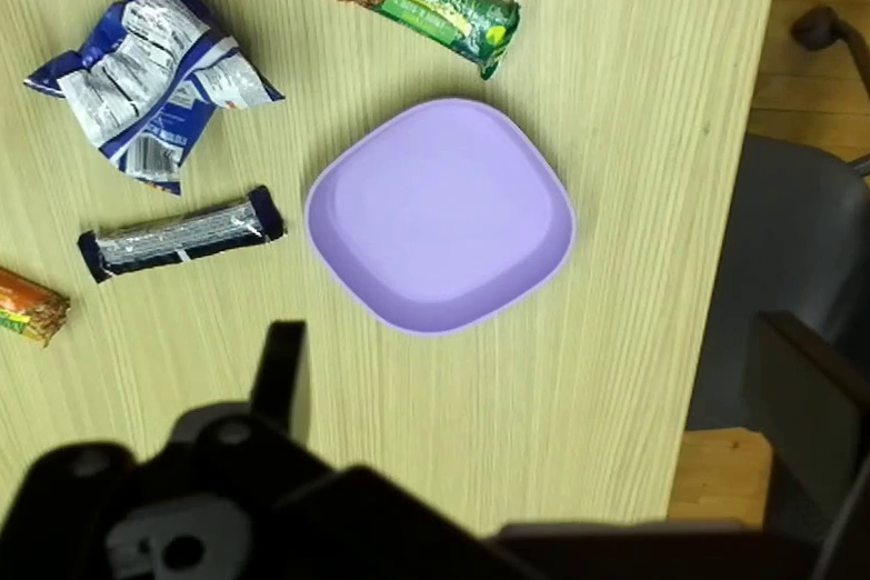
The purple plate has a width of 184 millimetres.
